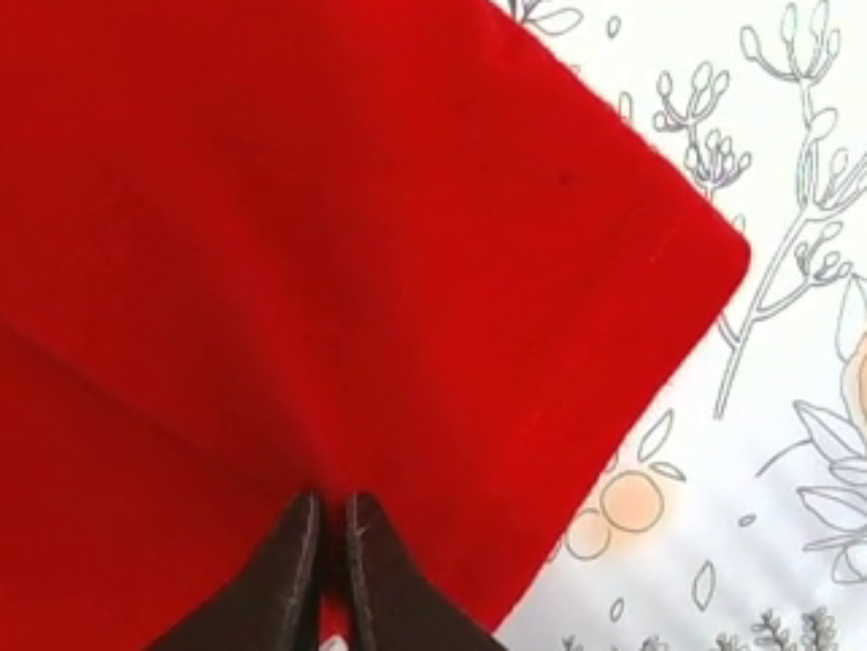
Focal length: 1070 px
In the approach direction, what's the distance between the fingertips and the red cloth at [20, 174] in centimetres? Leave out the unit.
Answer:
4.1
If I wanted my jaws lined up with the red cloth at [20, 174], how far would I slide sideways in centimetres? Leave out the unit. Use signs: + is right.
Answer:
-4.6
